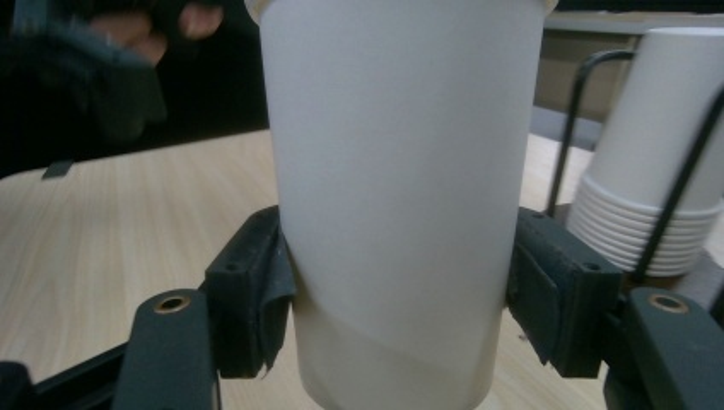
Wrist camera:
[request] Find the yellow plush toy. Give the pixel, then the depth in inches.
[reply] I can't find the yellow plush toy in this picture.
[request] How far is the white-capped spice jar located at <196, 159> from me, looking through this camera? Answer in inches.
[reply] No white-capped spice jar in view, so I can't say.
